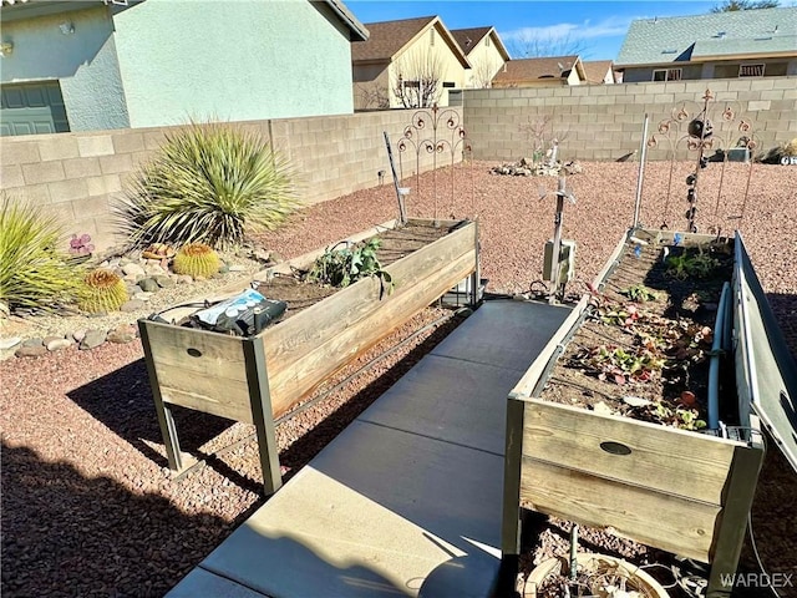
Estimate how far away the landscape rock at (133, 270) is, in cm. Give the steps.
Edge pixels: (122, 271), (143, 268)
Real size ≈ 20.2 cm
Size in the image = √((143 - 122)² + (271 - 268)²) = 21 px
Focal length ≈ 540 px
Depth = focal length · real size / size in the image = 540 · 20.2 / 21 = 519.4 cm
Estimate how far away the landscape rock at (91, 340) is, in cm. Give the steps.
Edge pixels: (79, 342), (107, 338)
Real size ≈ 20.3 cm
Size in the image = √((107 - 79)² + (342 - 338)²) = 28 px
Depth = focal length · real size / size in the image = 540 · 20.3 / 28 = 391.5 cm
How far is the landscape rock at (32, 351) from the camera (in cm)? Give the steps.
Edge pixels: (14, 352), (47, 351)
Real size ≈ 22.5 cm
Size in the image = √((47 - 14)² + (352 - 351)²) = 33 px
Depth = focal length · real size / size in the image = 540 · 22.5 / 33 = 368.2 cm
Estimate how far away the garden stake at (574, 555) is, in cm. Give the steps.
Edge pixels: (574, 523), (572, 580)
Real size ≈ 17.8 cm
Size in the image = √((574 - 572)² + (580 - 523)²) = 57 px
Depth = focal length · real size / size in the image = 540 · 17.8 / 57 = 168.6 cm
